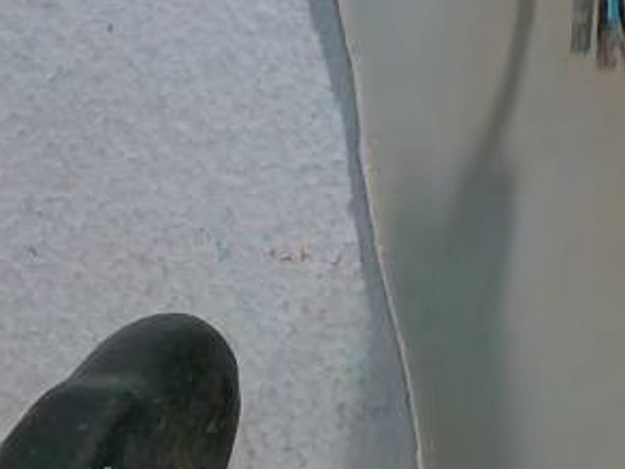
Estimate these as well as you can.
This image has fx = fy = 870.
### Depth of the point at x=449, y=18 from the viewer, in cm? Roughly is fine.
18 centimeters

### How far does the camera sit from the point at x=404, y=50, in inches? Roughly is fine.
7 inches

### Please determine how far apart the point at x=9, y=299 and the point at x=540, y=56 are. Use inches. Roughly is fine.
5 inches

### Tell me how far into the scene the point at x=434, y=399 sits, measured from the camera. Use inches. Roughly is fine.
8 inches

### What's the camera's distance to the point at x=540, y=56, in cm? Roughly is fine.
19 centimeters

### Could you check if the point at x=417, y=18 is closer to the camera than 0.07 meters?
No

